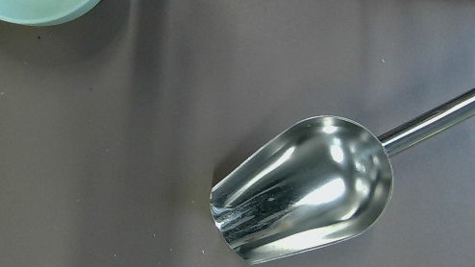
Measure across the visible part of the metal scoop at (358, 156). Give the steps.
Physical size ~ 7.9 cm
Edges: (347, 119), (376, 218)
Size in pixels = sqrt((376 - 347)**2 + (218 - 119)**2) = 103 px
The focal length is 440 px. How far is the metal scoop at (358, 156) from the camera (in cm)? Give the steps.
Distance from the camera = focal length * physical size / size in pixels = 440 * 7.9 / 103 = 33.7 cm
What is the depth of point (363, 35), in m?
0.386
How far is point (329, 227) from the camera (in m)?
0.356
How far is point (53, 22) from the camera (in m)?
0.341
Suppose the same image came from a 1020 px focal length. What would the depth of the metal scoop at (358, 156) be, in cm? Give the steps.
Distance from the camera = focal length * physical size / size in pixels = 1020 * 7.9 / 103 = 78.2 cm
